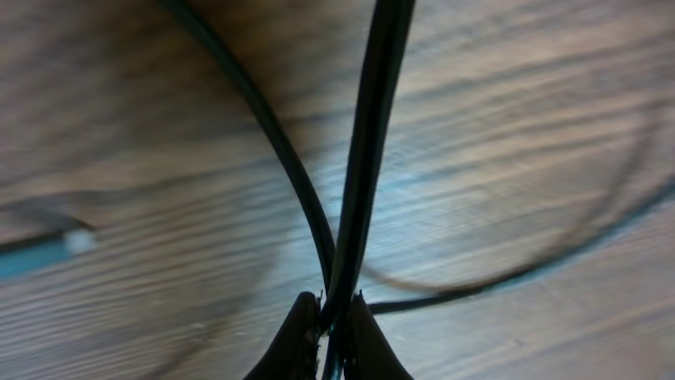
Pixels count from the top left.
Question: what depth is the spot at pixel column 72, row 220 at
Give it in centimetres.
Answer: 11.8 centimetres

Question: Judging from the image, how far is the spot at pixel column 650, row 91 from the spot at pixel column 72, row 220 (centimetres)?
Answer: 20.5 centimetres

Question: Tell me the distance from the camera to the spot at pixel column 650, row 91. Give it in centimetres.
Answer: 11.7 centimetres

